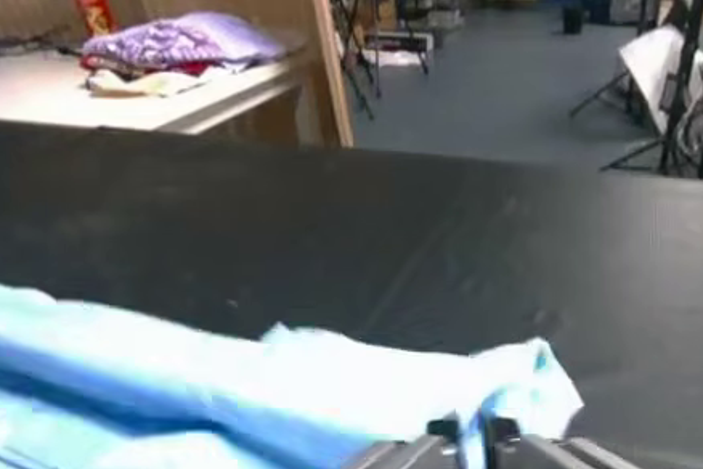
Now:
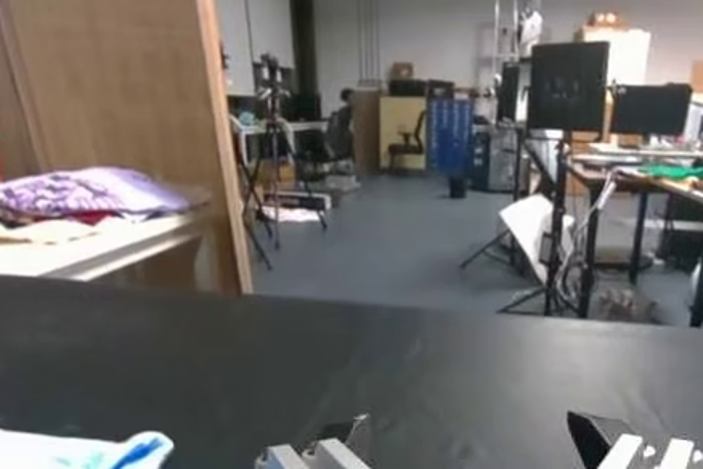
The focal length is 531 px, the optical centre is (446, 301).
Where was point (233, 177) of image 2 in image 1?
[327, 18]
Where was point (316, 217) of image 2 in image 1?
[418, 60]
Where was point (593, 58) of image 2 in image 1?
out of view
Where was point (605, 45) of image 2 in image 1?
out of view
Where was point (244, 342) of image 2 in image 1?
[338, 198]
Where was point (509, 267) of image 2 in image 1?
[625, 115]
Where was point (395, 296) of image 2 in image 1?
[499, 147]
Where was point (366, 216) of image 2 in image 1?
[471, 57]
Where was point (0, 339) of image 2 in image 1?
[126, 192]
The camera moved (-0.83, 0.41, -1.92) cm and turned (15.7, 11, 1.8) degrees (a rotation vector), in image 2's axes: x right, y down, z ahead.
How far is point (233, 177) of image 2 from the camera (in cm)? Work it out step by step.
In image 1: (327, 18)
Lens distortion: small
With the camera's turn undone = (327, 18) rotated by (-15.7, -11, -1.8) degrees = (225, 179)
Parallax in x = 225 - 233 = -8 px, too small to triangulate
Estimated depth ≈ 106.3 cm
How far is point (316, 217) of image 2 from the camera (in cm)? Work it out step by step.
In image 1: (418, 60)
Lens distortion: small
With the camera's turn undone = (418, 60) rotated by (-15.7, -11, -1.8) degrees = (314, 218)
Parallax in x = 314 - 316 = -2 px, too small to triangulate
Estimated depth ≈ 463.5 cm
